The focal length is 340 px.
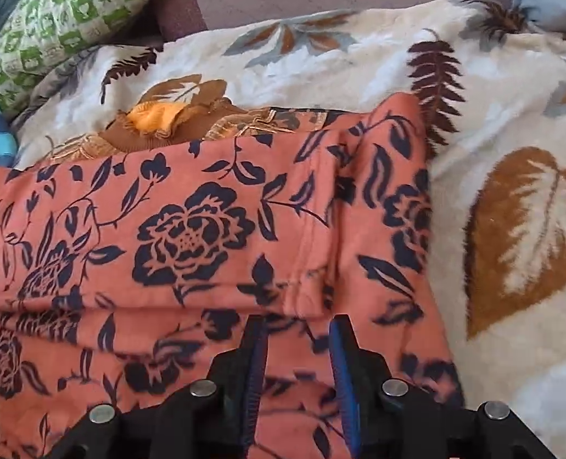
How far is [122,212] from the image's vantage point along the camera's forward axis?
0.228m

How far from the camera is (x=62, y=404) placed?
0.542 ft

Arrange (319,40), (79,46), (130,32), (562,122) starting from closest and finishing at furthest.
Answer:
(562,122), (319,40), (79,46), (130,32)

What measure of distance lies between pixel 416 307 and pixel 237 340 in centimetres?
9.3

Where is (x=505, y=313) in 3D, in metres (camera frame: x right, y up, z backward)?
(0.128, -0.048, -0.160)

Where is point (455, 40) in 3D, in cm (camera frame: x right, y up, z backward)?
(17.3, 19.3, -27.0)

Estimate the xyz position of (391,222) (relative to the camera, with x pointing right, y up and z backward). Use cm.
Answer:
(5.8, 0.4, -17.4)

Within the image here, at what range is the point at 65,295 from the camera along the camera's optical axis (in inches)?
7.68

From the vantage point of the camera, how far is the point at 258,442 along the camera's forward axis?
14.5cm

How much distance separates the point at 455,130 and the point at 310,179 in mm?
132

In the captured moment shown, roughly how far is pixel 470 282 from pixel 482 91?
0.188 metres

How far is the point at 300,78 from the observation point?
30.3cm

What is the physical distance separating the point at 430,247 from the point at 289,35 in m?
0.290

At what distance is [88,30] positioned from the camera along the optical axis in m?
0.363

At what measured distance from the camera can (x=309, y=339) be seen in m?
0.165

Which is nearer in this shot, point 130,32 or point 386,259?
point 386,259

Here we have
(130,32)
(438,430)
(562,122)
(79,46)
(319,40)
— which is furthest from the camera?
(130,32)

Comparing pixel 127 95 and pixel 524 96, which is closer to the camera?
pixel 524 96

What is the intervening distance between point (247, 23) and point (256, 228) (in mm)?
372

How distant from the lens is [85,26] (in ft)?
1.164

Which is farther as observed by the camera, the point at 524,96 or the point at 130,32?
the point at 130,32

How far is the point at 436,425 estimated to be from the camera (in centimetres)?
6.1

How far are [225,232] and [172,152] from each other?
0.087 meters
